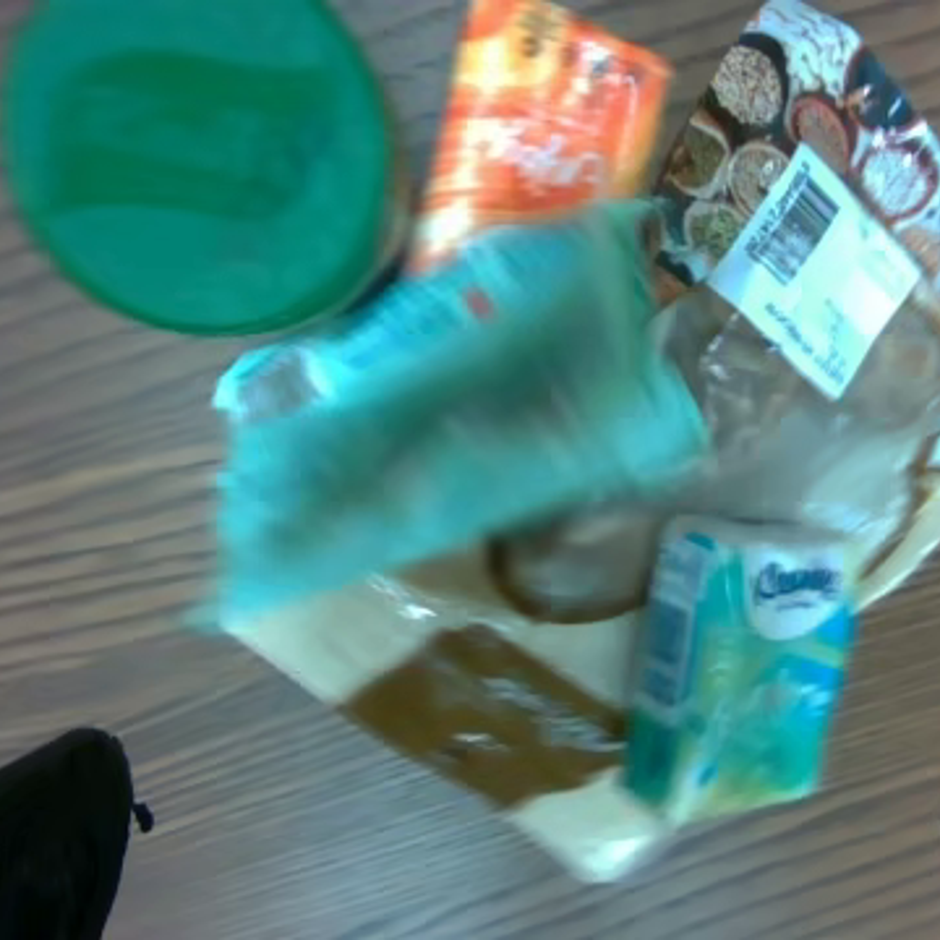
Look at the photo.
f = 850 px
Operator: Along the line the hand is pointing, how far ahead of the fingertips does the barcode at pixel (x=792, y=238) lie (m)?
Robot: 0.128 metres forward.
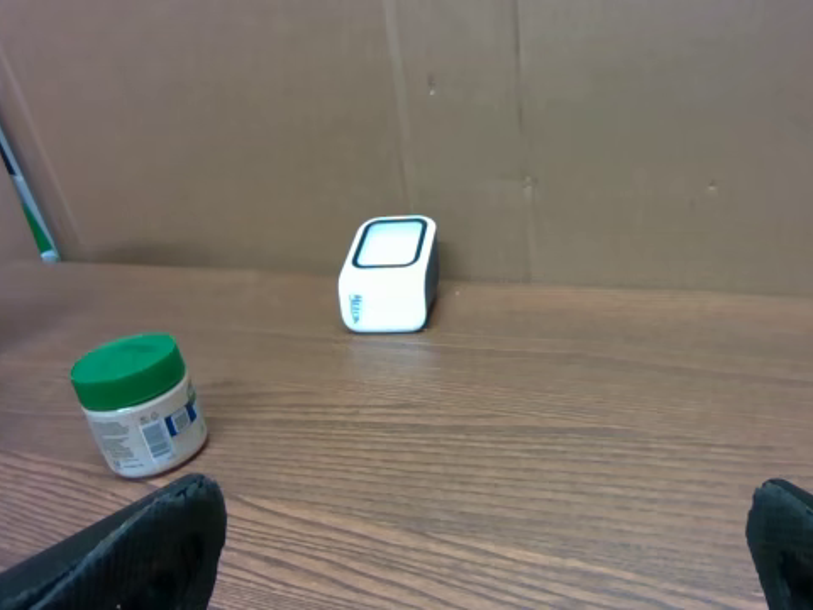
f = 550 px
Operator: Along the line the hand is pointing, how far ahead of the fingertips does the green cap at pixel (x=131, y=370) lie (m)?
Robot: 0.242 metres forward.
